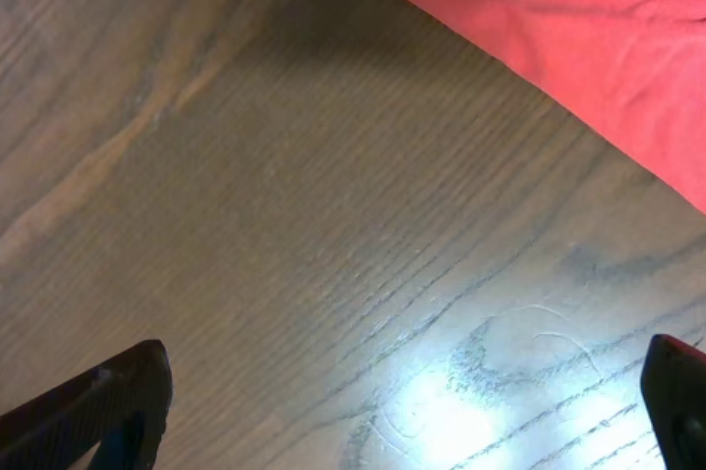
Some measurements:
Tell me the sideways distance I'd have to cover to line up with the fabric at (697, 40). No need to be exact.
It comes to 13 cm right.
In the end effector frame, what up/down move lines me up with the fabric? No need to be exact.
Roughly 5 cm up.
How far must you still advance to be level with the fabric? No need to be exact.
Still 15 cm.
